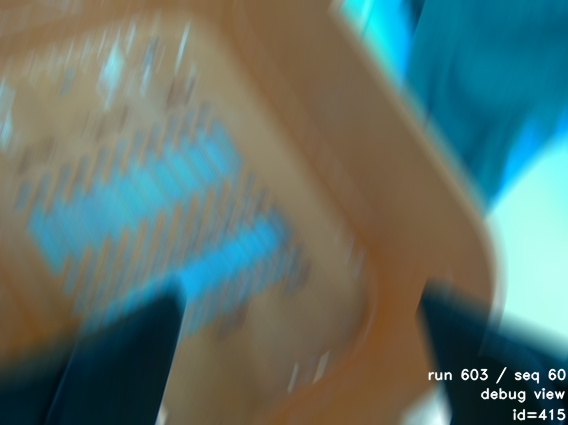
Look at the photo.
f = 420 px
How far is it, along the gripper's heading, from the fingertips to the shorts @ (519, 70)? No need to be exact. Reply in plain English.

About 27 cm, forward only.

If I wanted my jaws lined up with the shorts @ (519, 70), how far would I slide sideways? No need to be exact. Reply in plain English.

19 cm right or so.

